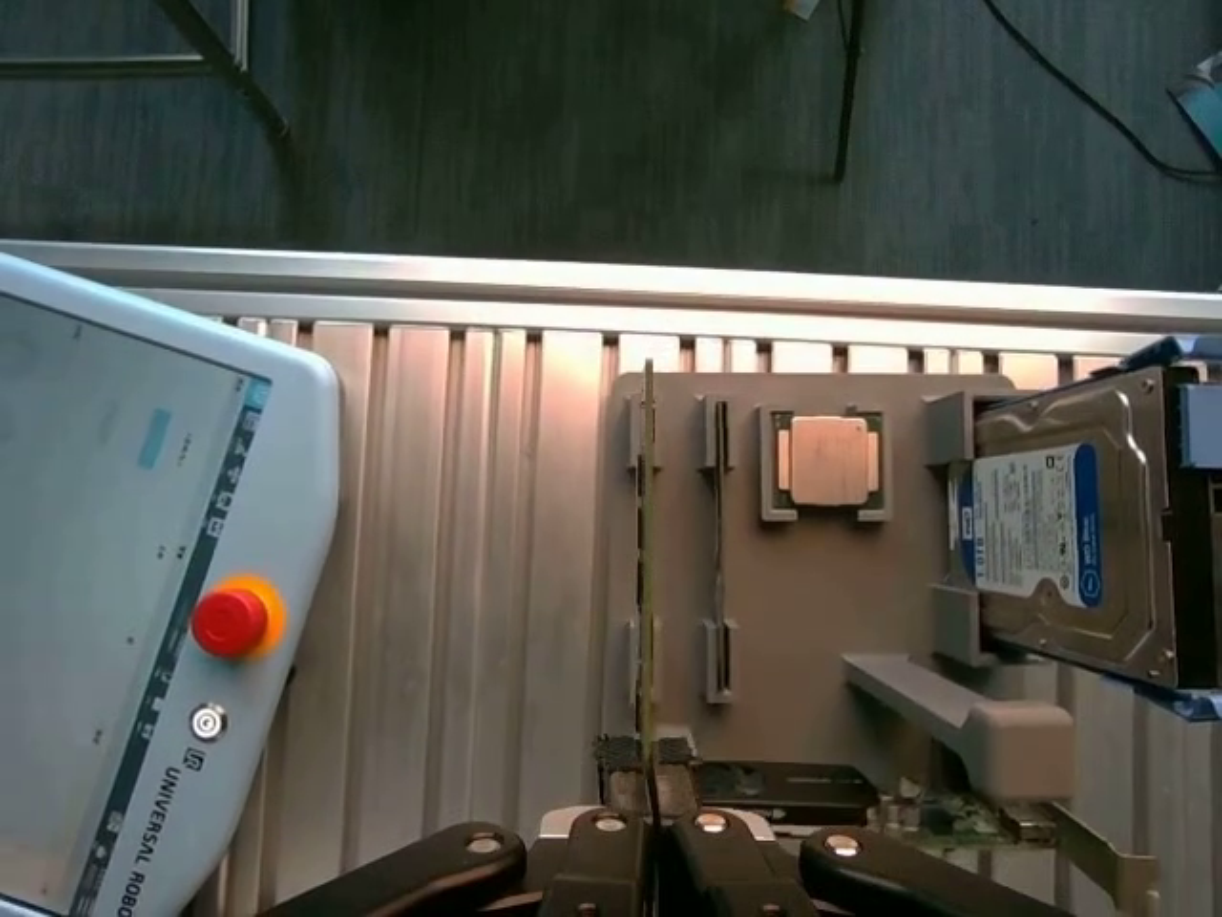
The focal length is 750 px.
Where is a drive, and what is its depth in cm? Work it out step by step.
Pixel: (1058, 528)
Edges: (1085, 381), (1085, 665)
Apparent size = 665 - 381 = 284 px
Actual size: about 10.2 cm
Distance from the camera = focal length * actual size / apparent size = 750 * 10.2 / 284 = 26.9 cm
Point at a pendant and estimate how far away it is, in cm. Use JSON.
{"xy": [117, 574], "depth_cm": 34.8}
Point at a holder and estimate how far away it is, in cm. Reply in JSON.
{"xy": [821, 631], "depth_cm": 37.3}
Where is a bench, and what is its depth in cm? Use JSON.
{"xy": [438, 574], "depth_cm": 38.2}
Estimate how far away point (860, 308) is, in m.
0.40
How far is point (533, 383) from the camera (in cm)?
39.2
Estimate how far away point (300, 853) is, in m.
0.37
